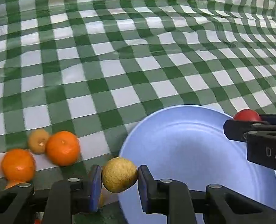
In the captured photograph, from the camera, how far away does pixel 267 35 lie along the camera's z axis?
54.2cm

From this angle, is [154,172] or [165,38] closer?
[154,172]

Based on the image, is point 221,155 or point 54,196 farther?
point 221,155

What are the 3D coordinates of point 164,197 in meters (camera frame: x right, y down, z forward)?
(0.012, 0.039, 0.098)

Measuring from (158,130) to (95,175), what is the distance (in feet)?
0.50

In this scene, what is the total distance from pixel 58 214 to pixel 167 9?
19.96 inches

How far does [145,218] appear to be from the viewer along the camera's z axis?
0.667 feet

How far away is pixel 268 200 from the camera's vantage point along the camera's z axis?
224mm

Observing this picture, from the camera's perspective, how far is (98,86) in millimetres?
310

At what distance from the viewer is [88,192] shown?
10.0 cm

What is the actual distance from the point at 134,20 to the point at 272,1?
0.54 metres

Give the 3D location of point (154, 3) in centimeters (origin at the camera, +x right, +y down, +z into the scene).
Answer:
(4.2, -25.7, 49.1)

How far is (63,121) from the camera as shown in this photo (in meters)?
0.27

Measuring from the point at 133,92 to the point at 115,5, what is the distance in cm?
25.6

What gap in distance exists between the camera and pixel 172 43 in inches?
15.90

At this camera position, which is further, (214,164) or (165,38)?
(165,38)

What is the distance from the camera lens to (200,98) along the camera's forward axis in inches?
12.95

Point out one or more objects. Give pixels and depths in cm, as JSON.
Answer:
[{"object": "yellow fruit", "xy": [119, 175], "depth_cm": 13.9}]
